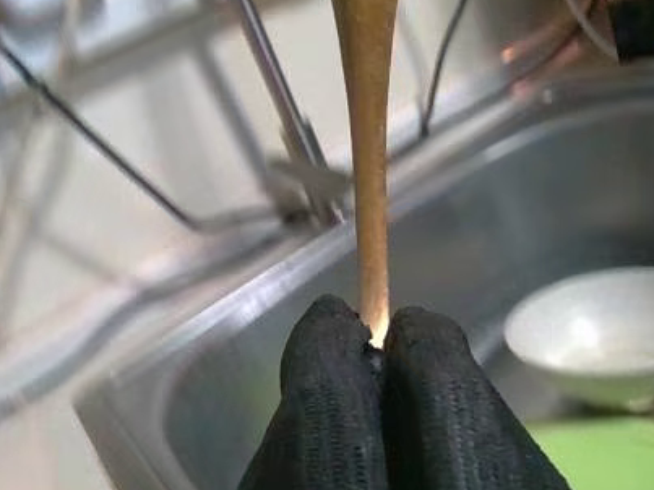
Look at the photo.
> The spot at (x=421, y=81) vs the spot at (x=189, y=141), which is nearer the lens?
the spot at (x=189, y=141)
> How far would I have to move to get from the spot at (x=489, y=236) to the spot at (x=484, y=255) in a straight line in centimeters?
1.9 cm
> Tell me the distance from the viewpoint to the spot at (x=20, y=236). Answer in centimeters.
51.3 cm
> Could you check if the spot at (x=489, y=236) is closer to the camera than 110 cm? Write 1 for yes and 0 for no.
1
